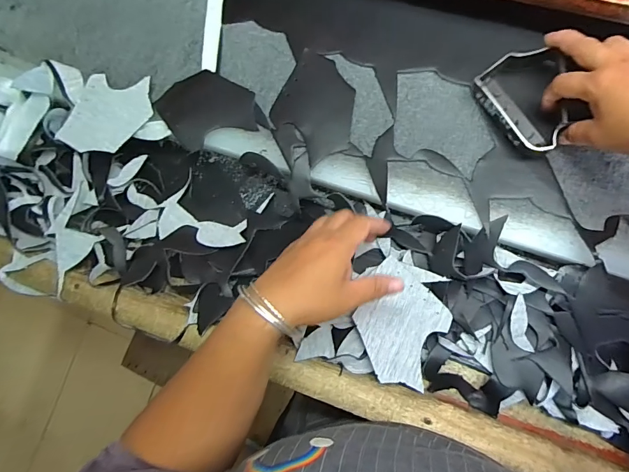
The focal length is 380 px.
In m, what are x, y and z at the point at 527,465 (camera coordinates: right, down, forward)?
(0.206, 0.221, 0.357)

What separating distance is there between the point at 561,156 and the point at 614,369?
230mm

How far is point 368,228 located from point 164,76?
36.3 centimetres

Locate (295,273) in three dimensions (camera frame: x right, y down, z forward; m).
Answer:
(-0.015, 0.032, 0.327)

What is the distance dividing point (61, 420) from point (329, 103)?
1.61 metres

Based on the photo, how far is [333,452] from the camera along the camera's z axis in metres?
0.26

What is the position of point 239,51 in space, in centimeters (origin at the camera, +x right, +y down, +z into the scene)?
(-9.4, -23.4, 49.6)

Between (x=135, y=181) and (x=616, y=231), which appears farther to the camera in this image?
(x=135, y=181)

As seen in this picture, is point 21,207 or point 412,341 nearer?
point 412,341

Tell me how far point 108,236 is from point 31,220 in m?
0.10

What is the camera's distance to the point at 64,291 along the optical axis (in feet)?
1.54

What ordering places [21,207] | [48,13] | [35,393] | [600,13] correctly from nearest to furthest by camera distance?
[600,13] < [21,207] < [48,13] < [35,393]

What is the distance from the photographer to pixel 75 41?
0.55 meters

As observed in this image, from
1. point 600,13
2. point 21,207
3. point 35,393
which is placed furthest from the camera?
point 35,393

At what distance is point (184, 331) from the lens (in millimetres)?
438

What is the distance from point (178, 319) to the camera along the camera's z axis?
1.469ft

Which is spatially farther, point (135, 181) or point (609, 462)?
point (135, 181)

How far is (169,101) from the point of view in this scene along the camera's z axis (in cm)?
49.8

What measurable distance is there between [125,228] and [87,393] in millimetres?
1348

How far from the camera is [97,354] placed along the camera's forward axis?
1566mm

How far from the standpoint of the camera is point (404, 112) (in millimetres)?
445

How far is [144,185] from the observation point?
53.0 cm

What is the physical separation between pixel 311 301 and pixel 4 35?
0.59 meters
